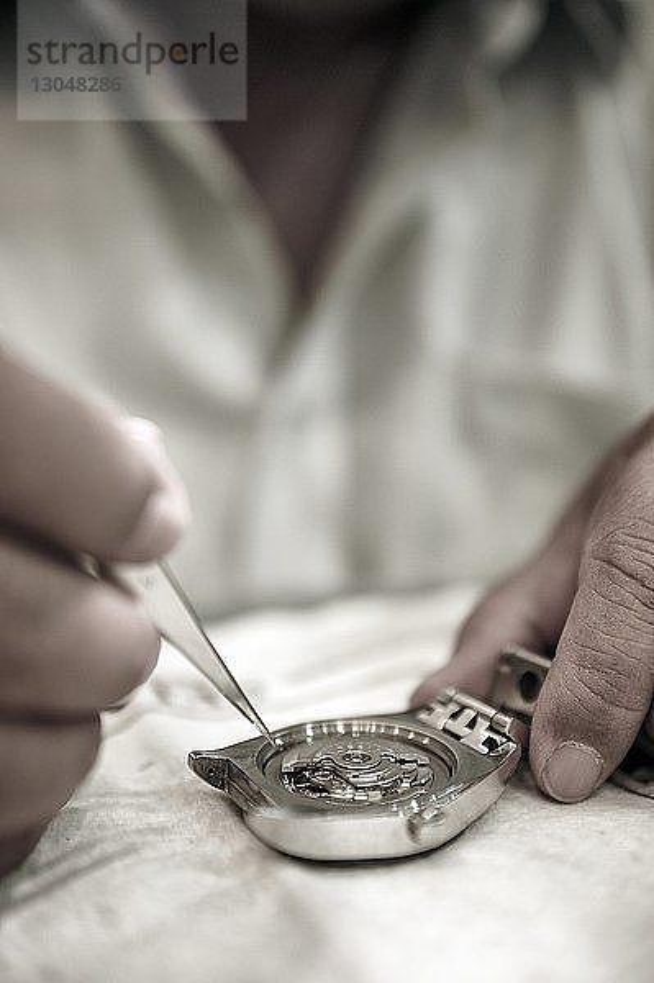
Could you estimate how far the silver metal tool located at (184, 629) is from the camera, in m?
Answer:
around 0.227 meters
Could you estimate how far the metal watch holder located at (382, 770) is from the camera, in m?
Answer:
around 0.242 meters
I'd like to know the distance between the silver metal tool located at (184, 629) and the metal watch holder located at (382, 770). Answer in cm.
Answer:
around 3.8 centimeters
